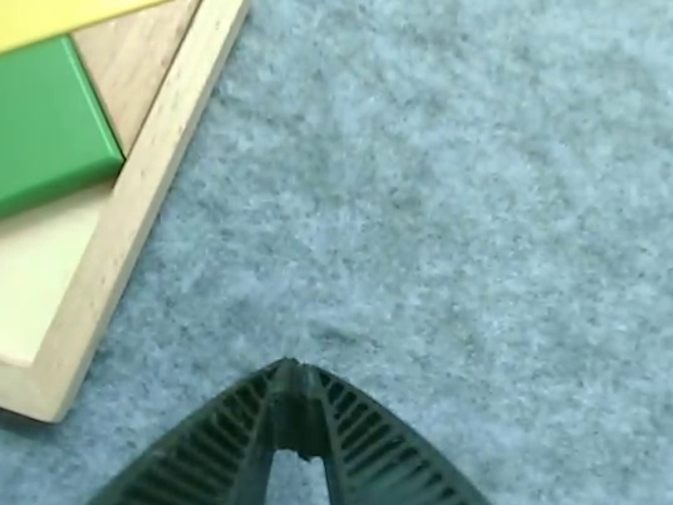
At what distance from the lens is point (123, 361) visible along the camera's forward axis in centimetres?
13.4

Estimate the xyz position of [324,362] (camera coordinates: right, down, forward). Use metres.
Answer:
(-0.003, 0.028, 0.141)

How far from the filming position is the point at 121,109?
13.8 centimetres

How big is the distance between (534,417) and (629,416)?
0.088ft

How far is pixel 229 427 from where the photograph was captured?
103mm

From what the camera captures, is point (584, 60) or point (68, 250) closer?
point (68, 250)

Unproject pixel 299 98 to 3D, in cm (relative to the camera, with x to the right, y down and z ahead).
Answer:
(-1.0, -4.2, 15.5)

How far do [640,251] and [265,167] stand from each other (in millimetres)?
107

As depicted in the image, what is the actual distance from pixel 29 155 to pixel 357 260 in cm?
8.1

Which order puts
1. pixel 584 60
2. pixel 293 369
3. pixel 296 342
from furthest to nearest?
pixel 584 60
pixel 296 342
pixel 293 369

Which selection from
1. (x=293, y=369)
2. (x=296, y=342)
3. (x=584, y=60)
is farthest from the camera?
(x=584, y=60)

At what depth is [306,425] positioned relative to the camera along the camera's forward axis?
11.2cm

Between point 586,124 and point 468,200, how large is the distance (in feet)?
0.15

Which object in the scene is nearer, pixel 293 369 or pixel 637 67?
pixel 293 369

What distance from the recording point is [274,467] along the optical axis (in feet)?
0.44

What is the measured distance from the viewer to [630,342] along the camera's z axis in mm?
154

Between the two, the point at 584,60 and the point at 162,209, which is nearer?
the point at 162,209

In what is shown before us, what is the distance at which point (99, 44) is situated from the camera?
5.56 inches

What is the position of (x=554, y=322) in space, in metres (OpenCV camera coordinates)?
(0.059, 0.019, 0.152)

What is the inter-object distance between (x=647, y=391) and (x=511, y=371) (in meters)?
0.04

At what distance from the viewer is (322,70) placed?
15.8cm

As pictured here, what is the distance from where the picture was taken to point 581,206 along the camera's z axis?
161 millimetres

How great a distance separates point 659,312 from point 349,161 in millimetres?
95
